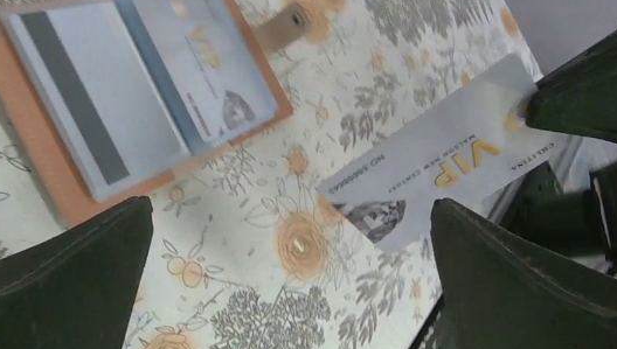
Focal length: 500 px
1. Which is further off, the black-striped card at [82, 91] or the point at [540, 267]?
The black-striped card at [82, 91] is further away.
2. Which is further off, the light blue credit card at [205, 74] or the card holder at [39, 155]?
The light blue credit card is further away.
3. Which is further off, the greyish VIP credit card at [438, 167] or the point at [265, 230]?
The point at [265, 230] is further away.
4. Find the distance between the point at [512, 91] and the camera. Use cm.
That's 17.5 cm.
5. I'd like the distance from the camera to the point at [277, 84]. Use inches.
Its depth is about 12.7 in.
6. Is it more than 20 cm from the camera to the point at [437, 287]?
Yes
